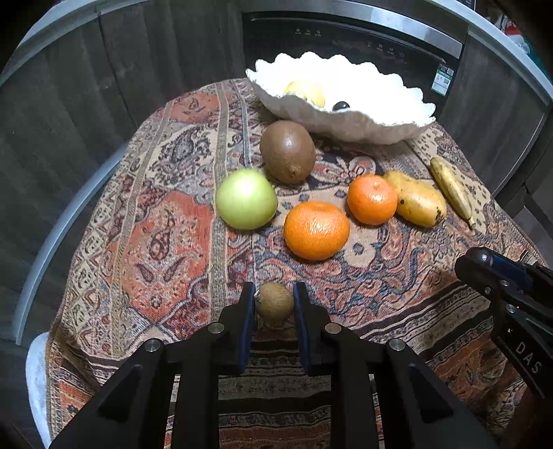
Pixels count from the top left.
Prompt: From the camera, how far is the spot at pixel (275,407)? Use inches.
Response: The spot at pixel (275,407) appears at a camera distance of 4.2 in.

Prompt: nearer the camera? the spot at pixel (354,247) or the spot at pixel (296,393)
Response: Of the spot at pixel (354,247) and the spot at pixel (296,393), nearest the camera position is the spot at pixel (296,393).

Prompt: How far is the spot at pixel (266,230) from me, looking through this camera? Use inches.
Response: Looking through the camera, the spot at pixel (266,230) is about 7.0 in away.

